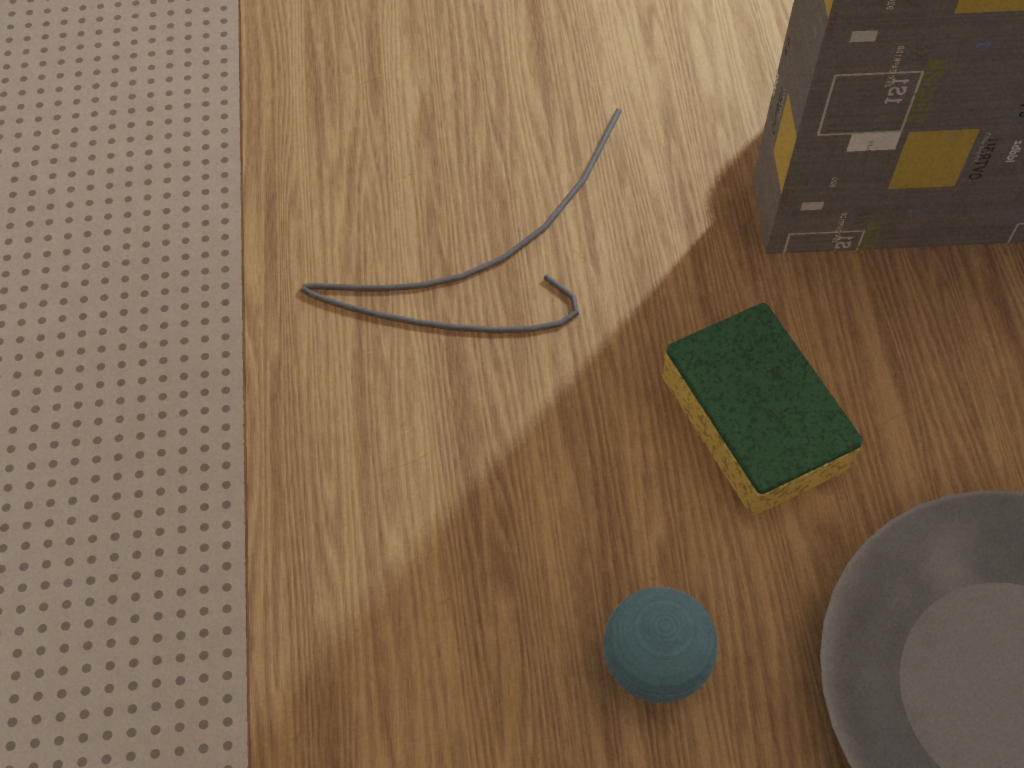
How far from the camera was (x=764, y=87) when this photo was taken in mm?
877

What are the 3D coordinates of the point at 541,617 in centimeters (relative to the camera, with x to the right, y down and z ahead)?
(1.5, 12.2, 70.2)

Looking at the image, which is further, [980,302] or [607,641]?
[980,302]

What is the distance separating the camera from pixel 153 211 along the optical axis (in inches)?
78.84

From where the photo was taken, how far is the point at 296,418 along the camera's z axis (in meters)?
0.761

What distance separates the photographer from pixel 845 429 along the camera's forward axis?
2.346 feet

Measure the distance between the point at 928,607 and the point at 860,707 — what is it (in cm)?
7.3

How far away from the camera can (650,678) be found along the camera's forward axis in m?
0.640

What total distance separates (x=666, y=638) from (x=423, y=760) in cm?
13.8

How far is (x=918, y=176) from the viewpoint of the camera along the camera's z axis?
2.466 ft

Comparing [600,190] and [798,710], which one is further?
[600,190]

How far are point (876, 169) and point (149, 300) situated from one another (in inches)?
54.53

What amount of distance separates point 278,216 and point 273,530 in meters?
0.211

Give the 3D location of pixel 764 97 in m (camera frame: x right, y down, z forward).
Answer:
(0.165, -0.187, 0.873)

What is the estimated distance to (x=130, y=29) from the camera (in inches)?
85.95

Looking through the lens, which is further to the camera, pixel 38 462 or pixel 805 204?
pixel 38 462

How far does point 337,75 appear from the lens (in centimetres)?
88.7

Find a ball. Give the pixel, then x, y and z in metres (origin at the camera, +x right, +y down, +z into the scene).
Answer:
(660, 645), at (0.071, 0.124, 0.637)
